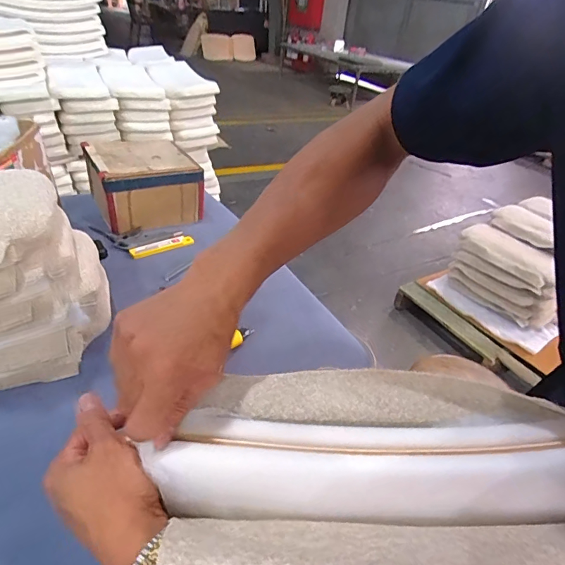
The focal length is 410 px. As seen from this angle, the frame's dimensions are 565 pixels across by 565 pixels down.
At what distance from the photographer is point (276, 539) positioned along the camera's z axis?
0.888 ft

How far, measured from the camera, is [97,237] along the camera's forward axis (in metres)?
0.839

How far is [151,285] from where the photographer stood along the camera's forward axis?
753 mm

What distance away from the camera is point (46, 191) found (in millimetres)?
536

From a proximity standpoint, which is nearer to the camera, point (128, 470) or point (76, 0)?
point (128, 470)

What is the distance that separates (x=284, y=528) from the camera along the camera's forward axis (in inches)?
11.10

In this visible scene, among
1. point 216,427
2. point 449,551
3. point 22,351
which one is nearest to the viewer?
point 449,551

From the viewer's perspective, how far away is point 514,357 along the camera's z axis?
166.4cm

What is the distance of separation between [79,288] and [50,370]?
0.123 meters

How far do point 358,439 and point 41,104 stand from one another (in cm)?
183.8

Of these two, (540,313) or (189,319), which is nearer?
(189,319)

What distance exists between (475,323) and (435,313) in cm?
16.7

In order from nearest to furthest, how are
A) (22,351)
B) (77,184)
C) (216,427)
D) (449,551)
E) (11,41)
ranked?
(449,551), (216,427), (22,351), (11,41), (77,184)

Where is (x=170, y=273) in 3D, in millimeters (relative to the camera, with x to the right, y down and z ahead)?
(-215, -17, 788)

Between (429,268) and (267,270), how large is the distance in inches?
90.71

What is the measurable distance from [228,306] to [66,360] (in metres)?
0.353

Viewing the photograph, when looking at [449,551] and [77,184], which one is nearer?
[449,551]

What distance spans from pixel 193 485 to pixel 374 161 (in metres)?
0.304

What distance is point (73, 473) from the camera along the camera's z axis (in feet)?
0.928

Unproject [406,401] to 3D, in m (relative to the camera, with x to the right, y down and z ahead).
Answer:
(0.105, 0.101, 0.347)

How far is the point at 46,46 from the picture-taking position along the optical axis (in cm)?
190.6

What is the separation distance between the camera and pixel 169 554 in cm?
23.9

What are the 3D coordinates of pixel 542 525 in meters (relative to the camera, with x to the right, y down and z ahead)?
(0.195, 0.183, 0.307)
